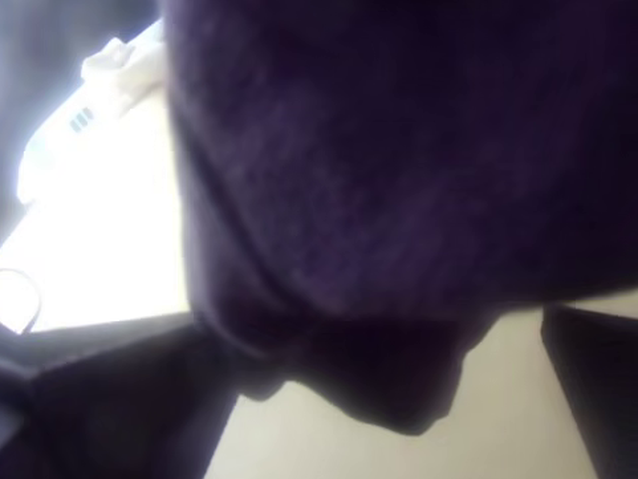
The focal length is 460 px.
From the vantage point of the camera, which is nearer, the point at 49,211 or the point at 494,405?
the point at 494,405

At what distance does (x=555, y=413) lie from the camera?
0.611ft

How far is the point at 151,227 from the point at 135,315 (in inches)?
3.60

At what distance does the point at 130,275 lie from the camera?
380 millimetres

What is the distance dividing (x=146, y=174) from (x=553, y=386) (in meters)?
0.430

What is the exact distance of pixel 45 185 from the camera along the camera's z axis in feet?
1.924

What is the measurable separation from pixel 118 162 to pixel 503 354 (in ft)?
1.575

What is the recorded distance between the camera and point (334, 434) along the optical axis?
229 millimetres

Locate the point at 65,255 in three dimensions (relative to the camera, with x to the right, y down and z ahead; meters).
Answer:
(-0.285, 0.023, 0.453)

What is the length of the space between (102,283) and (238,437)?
0.219 m

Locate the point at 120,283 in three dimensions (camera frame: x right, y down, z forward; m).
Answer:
(-0.179, 0.041, 0.380)

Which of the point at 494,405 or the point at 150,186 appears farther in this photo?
the point at 150,186

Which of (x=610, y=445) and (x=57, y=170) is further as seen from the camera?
(x=57, y=170)

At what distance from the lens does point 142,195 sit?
445 mm

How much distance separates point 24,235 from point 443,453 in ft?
1.928

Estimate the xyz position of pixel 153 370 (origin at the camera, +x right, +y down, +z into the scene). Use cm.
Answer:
(-2.9, 2.2, 7.1)

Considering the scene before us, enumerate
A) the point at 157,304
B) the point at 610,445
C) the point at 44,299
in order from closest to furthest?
1. the point at 610,445
2. the point at 157,304
3. the point at 44,299

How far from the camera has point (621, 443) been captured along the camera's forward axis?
0.218 feet

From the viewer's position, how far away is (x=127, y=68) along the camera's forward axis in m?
0.567

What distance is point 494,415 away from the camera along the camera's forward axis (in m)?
0.200

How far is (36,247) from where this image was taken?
1.635 ft

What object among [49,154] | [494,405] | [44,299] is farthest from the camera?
[49,154]

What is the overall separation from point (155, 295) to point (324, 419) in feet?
0.597
